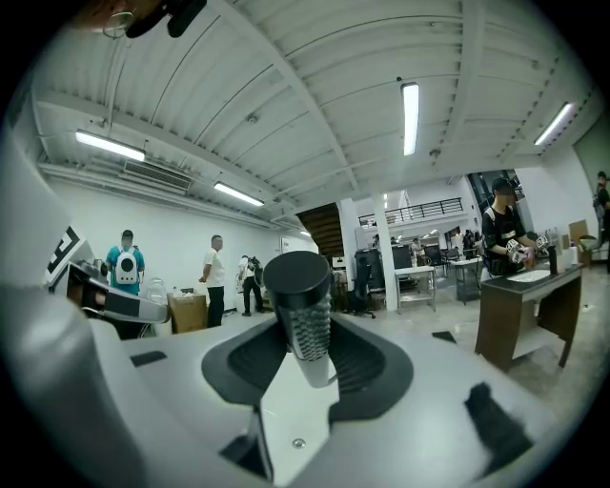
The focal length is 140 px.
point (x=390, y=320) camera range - 2091 mm
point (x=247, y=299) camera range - 3207 mm
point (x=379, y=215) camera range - 2909 mm
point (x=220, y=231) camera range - 3592 mm
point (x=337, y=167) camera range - 2689 mm
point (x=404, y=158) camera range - 2357 mm
